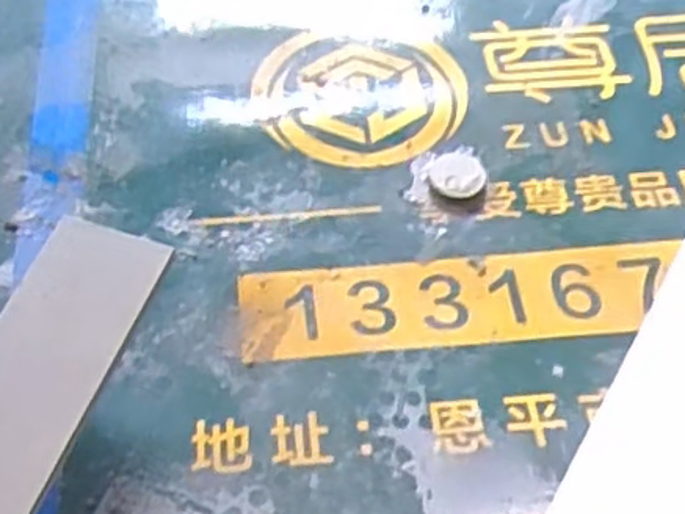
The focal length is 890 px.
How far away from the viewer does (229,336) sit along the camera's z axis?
57.6cm

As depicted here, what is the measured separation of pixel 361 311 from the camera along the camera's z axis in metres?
0.59

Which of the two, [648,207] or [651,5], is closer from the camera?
[648,207]

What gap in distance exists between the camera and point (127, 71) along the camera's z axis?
0.71m

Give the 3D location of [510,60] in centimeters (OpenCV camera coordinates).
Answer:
(13.7, -16.1, 72.8)

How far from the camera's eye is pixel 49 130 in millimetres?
675

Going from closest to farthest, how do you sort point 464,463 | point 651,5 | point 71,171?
point 464,463, point 71,171, point 651,5

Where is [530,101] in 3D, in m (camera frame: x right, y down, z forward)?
(0.147, -0.122, 0.699)

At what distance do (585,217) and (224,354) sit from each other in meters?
0.27

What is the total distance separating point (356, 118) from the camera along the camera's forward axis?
2.248ft

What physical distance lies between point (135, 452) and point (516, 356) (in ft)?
0.80

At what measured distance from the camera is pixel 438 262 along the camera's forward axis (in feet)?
2.00

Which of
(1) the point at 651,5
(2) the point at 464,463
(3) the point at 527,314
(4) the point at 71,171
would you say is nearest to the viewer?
(2) the point at 464,463

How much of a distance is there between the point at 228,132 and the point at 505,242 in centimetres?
22.5

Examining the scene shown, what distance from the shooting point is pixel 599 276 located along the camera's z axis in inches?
23.74

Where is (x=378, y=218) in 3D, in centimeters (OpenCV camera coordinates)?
(2.5, -2.7, 62.9)

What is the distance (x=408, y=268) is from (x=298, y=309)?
0.08 m

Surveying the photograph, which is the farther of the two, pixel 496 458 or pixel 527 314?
pixel 527 314

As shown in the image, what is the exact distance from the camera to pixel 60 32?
2.425ft

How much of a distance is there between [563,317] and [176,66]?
0.36 m

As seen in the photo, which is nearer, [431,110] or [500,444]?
[500,444]

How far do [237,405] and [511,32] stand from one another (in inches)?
15.81

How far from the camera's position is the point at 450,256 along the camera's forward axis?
614 mm
